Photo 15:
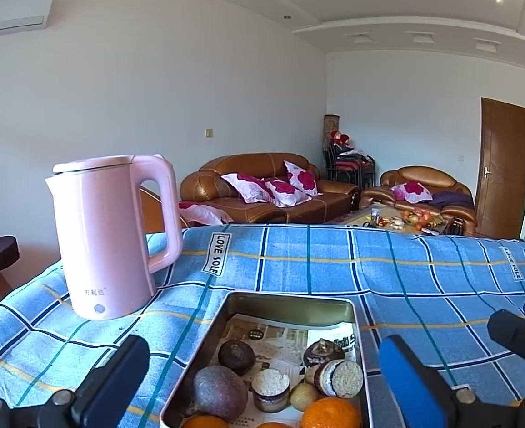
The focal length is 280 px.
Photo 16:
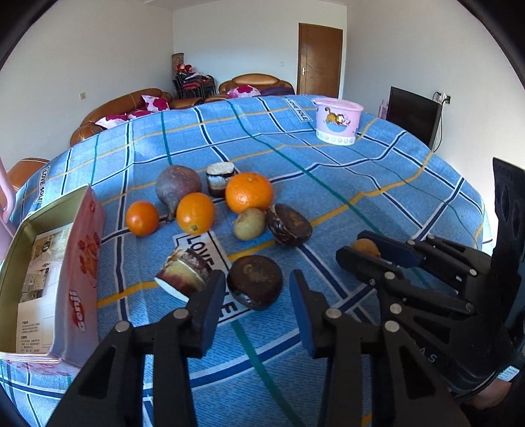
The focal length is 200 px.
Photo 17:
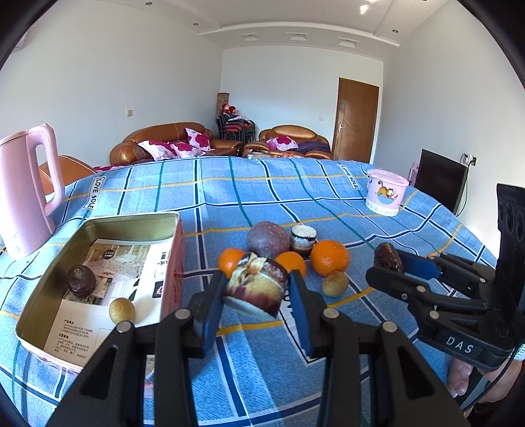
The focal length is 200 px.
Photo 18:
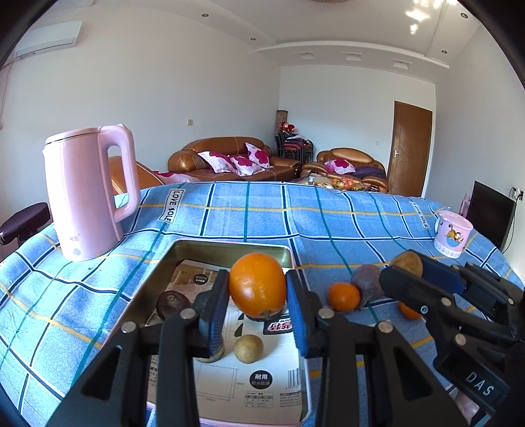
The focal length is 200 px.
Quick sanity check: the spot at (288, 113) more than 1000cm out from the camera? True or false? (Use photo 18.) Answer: False.
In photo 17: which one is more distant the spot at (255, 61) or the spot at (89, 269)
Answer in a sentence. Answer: Looking at the spot at (255, 61) and the spot at (89, 269), the one further back is the spot at (255, 61).
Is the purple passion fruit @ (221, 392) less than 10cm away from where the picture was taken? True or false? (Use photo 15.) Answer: False.
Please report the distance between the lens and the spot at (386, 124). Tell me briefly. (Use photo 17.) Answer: The spot at (386, 124) sits 296.3cm from the camera.
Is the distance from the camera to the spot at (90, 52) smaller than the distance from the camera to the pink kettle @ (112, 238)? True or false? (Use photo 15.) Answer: False.
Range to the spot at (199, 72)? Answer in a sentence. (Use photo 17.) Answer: The z-distance from the camera to the spot at (199, 72) is 297.3cm.
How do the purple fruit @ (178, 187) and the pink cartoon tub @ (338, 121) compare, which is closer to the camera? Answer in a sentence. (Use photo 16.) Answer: Weighing the purple fruit @ (178, 187) against the pink cartoon tub @ (338, 121) for camera distance, the nearer is the purple fruit.
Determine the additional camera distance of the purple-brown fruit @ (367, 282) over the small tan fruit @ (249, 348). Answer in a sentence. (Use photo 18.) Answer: Measured from the camera, the purple-brown fruit @ (367, 282) sits behind the small tan fruit @ (249, 348) by 5.6cm.
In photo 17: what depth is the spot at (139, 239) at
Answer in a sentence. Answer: From where the picture was taken, the spot at (139, 239) is about 24.4cm away.
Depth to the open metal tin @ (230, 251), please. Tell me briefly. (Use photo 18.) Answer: The open metal tin @ (230, 251) is at a depth of 25.4cm.
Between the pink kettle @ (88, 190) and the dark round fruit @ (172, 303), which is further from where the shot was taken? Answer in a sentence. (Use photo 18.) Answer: From the camera's viewpoint, the farther of the dark round fruit @ (172, 303) and the pink kettle @ (88, 190) is the pink kettle.
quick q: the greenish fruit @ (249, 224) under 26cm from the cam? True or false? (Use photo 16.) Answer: True.
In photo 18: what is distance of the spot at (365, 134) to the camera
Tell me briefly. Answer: The spot at (365, 134) appears at a camera distance of 338.1cm.
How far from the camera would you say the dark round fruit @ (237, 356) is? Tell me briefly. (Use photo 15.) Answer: The camera depth at the dark round fruit @ (237, 356) is 24.0cm.
